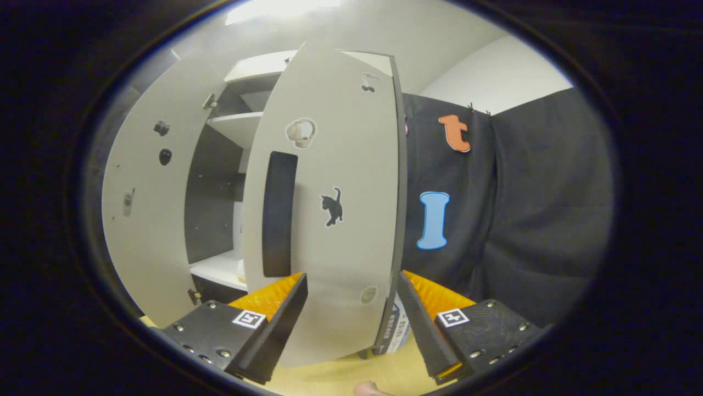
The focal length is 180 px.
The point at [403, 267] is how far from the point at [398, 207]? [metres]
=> I'd say 0.587 metres.
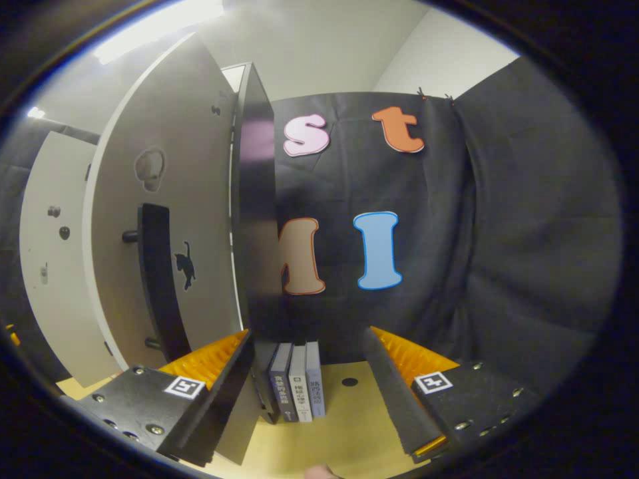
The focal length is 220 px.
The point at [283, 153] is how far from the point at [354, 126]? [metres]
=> I'd say 0.322 metres.
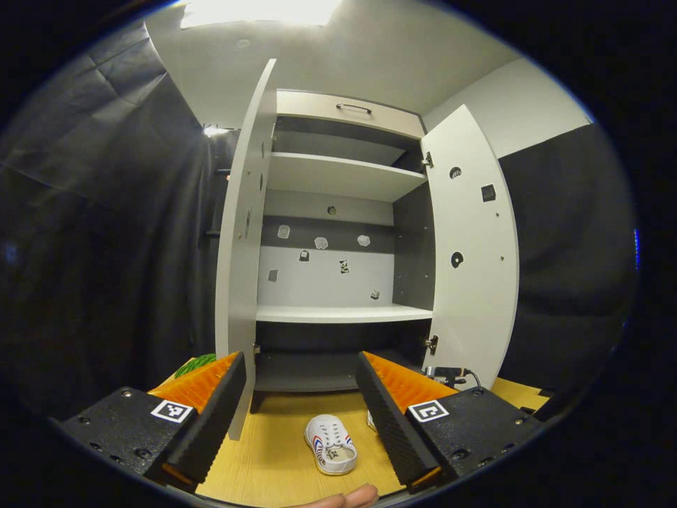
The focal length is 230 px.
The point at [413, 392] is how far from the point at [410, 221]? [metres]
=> I'd say 0.685 metres.
